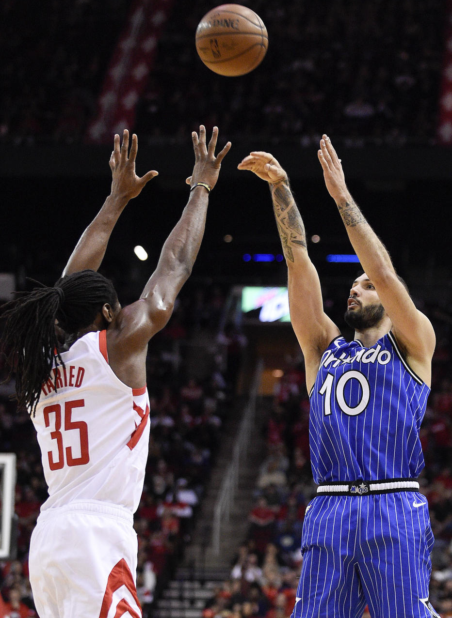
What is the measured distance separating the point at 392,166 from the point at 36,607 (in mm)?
25665

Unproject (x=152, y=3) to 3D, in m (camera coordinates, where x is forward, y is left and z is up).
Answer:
(39.14, 1.68, 7.02)

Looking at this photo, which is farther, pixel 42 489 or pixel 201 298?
pixel 201 298

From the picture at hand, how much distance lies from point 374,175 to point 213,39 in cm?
1906

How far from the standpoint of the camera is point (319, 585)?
7.17 meters

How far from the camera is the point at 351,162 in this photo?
31459 mm

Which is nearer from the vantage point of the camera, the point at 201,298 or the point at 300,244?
the point at 300,244

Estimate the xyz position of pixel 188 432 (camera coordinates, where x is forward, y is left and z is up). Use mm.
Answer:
(32933, 725, -2381)

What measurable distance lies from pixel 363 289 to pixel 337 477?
3.82 feet

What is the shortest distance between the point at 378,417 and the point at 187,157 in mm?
24490

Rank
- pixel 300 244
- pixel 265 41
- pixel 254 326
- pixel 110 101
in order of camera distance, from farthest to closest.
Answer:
pixel 254 326, pixel 110 101, pixel 265 41, pixel 300 244

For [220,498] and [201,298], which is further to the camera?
[201,298]

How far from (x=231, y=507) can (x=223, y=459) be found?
293 cm

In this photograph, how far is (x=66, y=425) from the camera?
21.0 feet

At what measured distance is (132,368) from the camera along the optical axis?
6.41 m

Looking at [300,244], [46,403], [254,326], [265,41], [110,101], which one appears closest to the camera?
[46,403]

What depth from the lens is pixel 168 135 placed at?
113 feet

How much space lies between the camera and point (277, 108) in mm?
34883

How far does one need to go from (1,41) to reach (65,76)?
2870mm

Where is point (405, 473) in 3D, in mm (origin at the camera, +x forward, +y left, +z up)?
(7476, -787, -723)

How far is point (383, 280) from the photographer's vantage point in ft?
25.1

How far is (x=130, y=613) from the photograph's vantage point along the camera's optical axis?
19.7ft

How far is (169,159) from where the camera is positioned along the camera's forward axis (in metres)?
31.8
